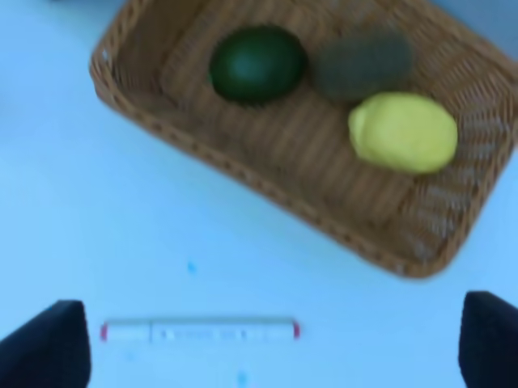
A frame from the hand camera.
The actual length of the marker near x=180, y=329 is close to 16.4 cm.
